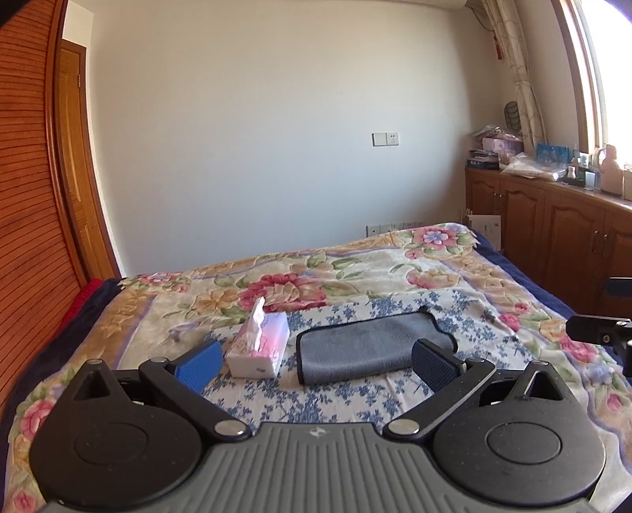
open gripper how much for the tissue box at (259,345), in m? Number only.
0.099
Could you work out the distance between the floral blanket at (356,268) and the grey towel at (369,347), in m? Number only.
0.460
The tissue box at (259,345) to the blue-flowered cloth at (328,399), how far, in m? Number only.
0.161
